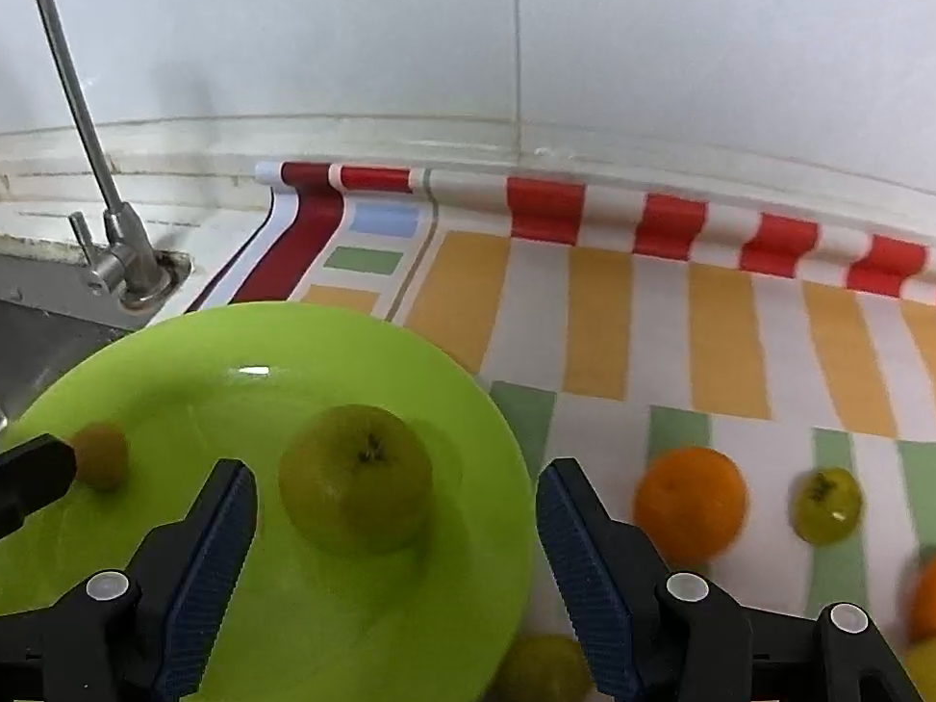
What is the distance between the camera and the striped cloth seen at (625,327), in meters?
0.269 m

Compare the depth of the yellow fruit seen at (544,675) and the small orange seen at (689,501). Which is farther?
the small orange

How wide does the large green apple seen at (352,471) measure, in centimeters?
4.7 cm

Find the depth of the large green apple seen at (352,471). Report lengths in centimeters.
17.0 cm

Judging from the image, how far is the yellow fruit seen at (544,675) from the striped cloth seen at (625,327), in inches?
6.9 in

